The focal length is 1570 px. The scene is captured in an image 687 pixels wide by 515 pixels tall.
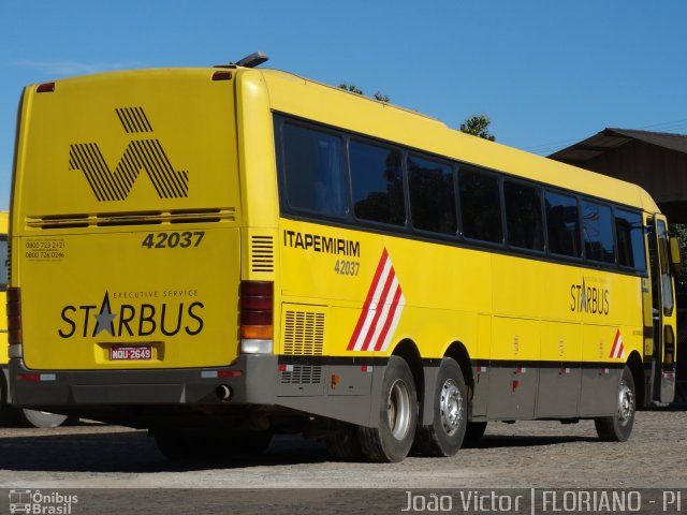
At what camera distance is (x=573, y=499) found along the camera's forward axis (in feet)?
37.8

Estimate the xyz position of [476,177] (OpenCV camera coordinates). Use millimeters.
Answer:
(1490, -899, 17688)

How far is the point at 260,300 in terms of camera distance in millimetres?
13289

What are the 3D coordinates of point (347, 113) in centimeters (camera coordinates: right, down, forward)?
(4, -138, 1503)

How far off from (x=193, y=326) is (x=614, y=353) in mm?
9437

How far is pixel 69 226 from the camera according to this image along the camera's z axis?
14.1m

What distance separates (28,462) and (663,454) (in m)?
6.95

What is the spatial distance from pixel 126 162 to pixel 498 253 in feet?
18.3

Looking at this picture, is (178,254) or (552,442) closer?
(178,254)

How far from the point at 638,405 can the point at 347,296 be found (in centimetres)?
897

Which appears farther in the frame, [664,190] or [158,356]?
[664,190]

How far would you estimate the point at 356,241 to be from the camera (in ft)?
48.5

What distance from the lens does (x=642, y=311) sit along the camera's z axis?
2255 cm

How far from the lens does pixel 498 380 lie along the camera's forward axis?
17984mm

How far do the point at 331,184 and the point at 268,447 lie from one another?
5.39m

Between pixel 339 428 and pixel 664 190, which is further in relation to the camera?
pixel 664 190

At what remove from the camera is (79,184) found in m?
14.0

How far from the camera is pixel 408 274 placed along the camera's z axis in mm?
15805

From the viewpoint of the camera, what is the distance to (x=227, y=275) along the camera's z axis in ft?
43.9

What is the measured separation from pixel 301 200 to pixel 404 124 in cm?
275

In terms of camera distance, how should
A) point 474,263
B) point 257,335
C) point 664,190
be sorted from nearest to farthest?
1. point 257,335
2. point 474,263
3. point 664,190

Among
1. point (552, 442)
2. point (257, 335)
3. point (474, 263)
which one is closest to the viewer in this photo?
point (257, 335)

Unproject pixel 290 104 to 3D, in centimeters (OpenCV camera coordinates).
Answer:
(-47, -136, 1399)
